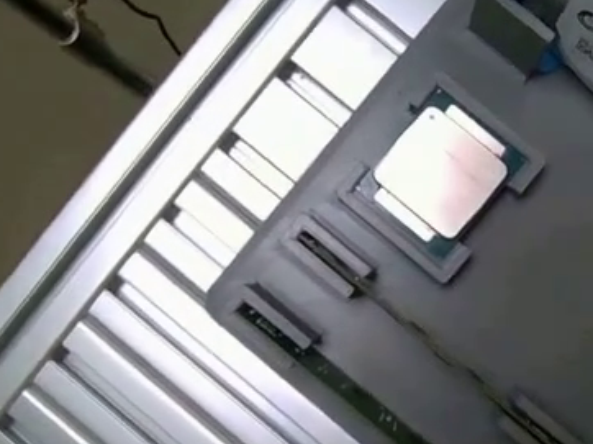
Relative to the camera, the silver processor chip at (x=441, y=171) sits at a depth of 10 inches.
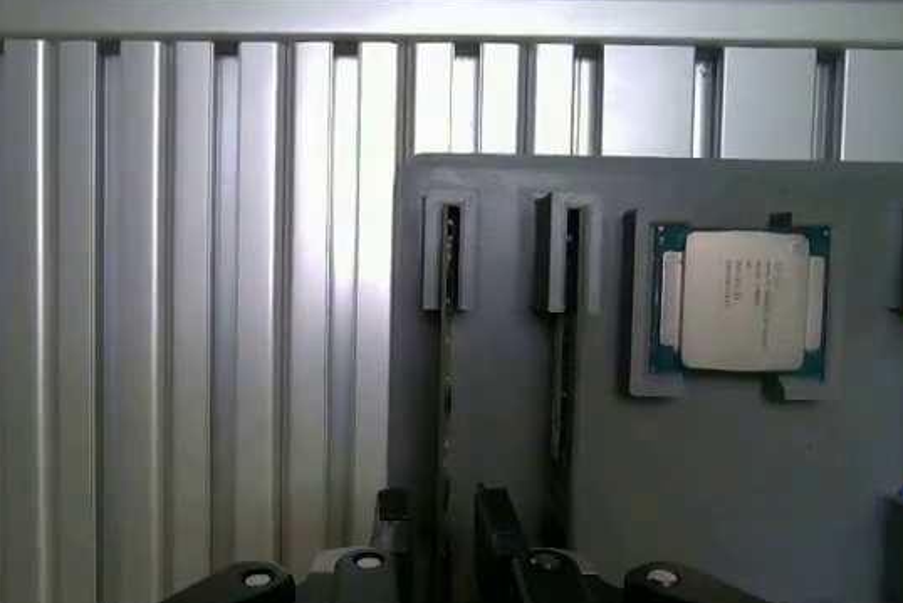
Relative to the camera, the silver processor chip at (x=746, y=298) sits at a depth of 8 inches.
